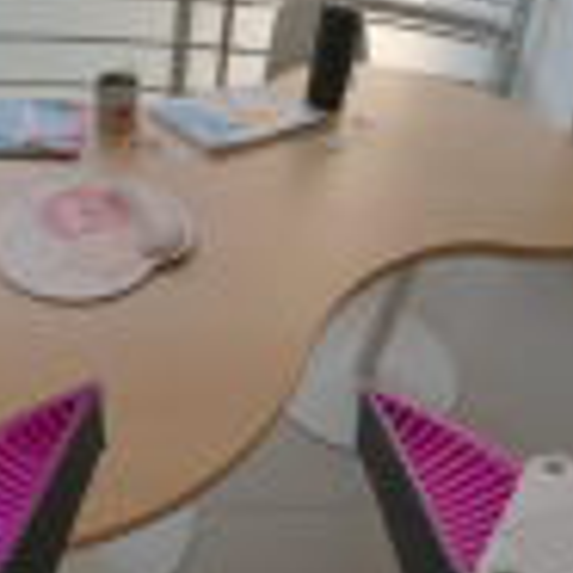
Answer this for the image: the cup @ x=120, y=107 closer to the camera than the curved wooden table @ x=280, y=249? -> No
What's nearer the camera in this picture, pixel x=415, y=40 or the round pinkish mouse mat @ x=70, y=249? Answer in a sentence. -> I'd say the round pinkish mouse mat @ x=70, y=249.
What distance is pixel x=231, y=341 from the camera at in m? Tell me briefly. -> Roughly 0.53 metres from the viewpoint.
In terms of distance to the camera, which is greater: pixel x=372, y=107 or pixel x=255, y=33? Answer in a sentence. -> Pixel x=255, y=33 is farther.
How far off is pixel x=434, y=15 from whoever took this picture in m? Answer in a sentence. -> The camera is 2.16 metres from pixel x=434, y=15.
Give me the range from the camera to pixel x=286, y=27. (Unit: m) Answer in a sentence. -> The depth is 1.60 metres.
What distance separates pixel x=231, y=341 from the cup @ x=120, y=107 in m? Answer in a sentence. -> It comes to 0.47 metres.
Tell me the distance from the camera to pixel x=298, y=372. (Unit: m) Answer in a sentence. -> That's 0.52 metres.
